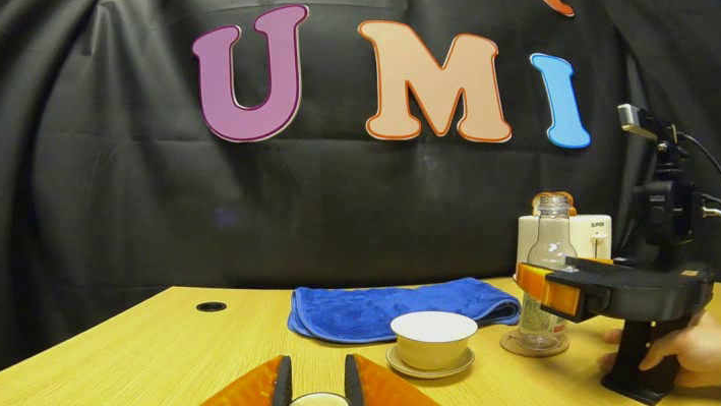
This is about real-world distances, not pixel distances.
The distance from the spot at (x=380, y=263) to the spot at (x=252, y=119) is 42.3 centimetres.
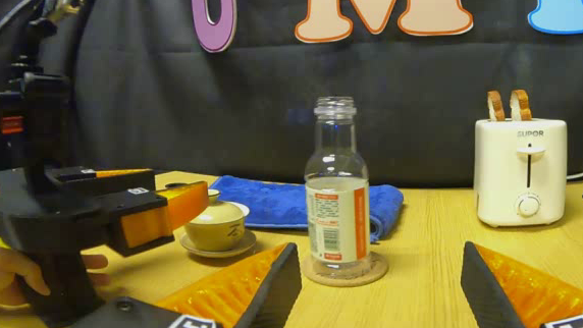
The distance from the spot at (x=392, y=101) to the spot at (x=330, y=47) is 18.5 centimetres.
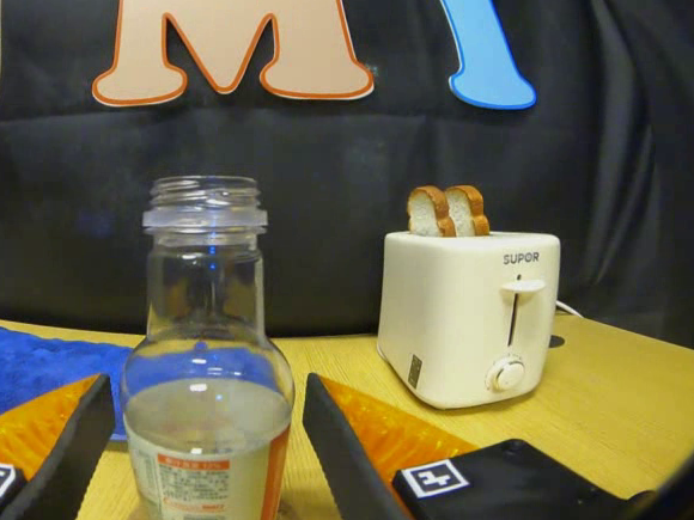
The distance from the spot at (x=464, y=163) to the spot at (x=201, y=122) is 36.4 centimetres.
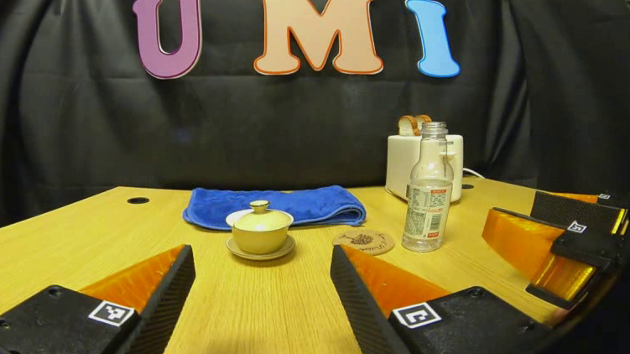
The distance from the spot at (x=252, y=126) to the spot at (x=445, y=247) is 53.0 centimetres.
